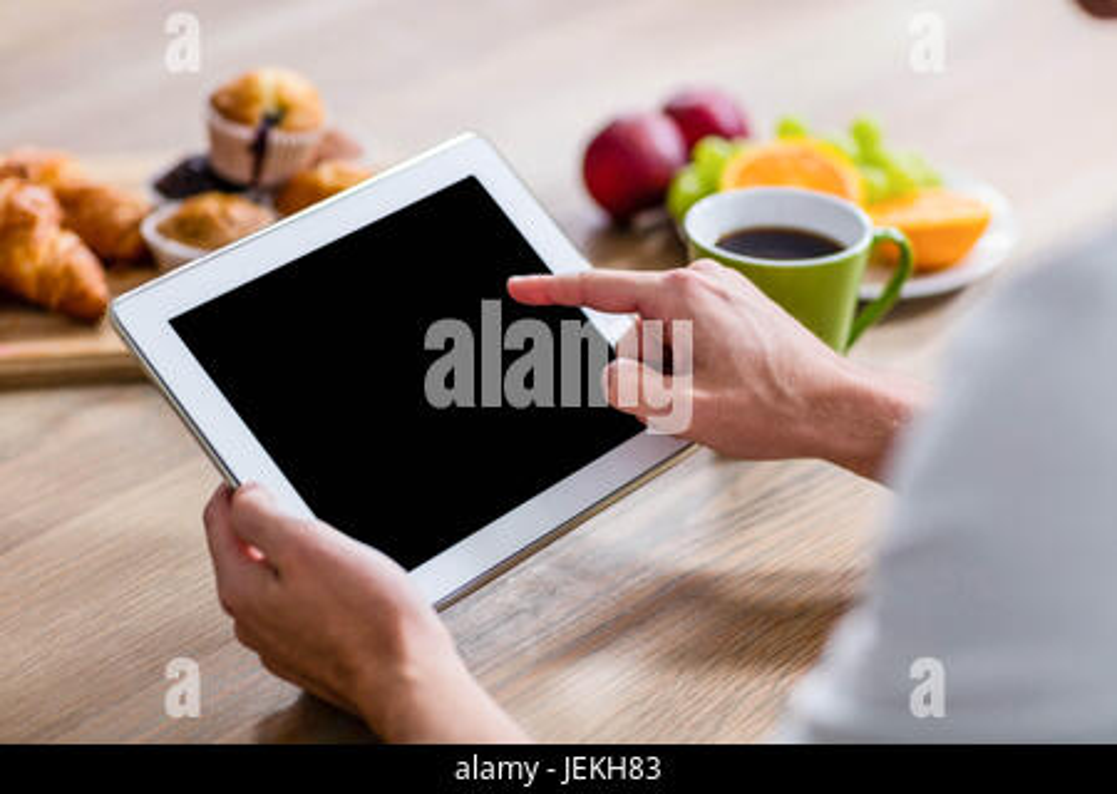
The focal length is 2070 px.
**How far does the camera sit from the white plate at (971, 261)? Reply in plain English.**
From the lens, the white plate at (971, 261) is about 1189 mm away.

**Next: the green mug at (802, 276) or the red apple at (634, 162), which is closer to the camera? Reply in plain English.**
When the green mug at (802, 276) and the red apple at (634, 162) are compared by distance to the camera, the closer is the green mug.

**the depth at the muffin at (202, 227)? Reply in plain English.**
The distance from the camera to the muffin at (202, 227) is 1147 mm.

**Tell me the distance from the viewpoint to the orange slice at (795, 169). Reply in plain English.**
Seen from the camera, the orange slice at (795, 169) lies at a depth of 1181 mm.

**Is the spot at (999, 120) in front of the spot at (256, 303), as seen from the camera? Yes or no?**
no

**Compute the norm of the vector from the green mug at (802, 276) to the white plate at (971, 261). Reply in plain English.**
The Euclidean distance from the green mug at (802, 276) to the white plate at (971, 261) measures 198 mm.

